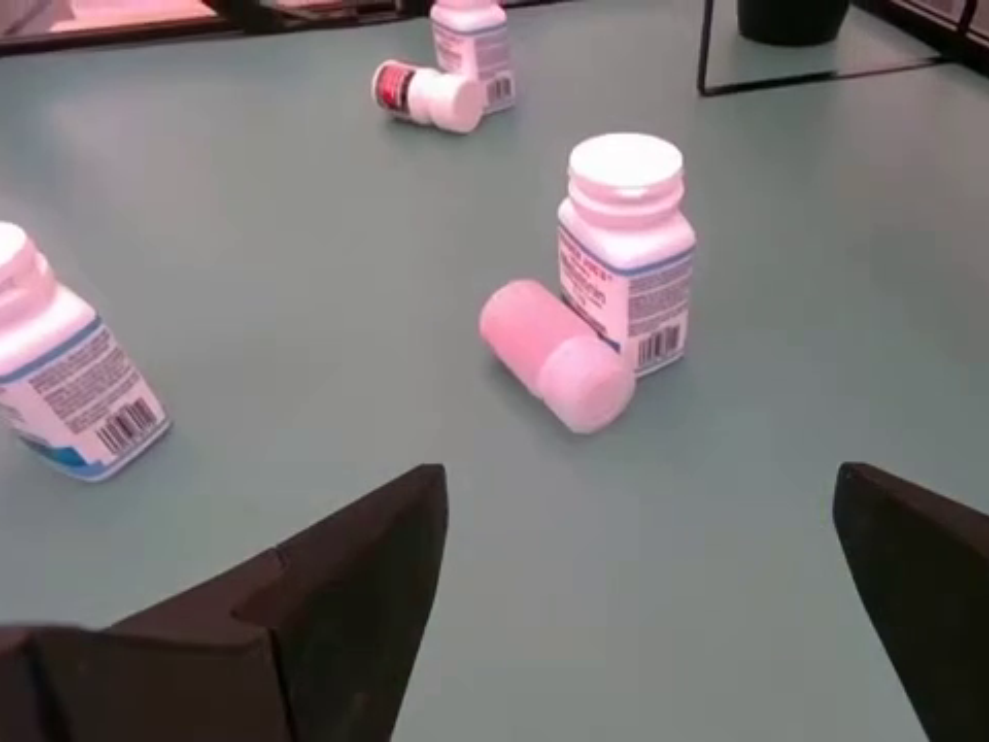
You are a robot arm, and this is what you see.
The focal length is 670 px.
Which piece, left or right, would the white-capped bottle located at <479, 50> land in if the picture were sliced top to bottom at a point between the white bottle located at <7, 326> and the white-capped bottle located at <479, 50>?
Right.
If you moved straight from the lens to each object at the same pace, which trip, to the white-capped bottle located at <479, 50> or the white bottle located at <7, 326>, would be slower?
The white-capped bottle.
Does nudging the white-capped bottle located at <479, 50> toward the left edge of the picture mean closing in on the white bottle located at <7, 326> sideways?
Yes.
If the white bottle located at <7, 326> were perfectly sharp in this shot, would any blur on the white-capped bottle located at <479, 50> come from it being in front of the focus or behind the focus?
Behind the focus.
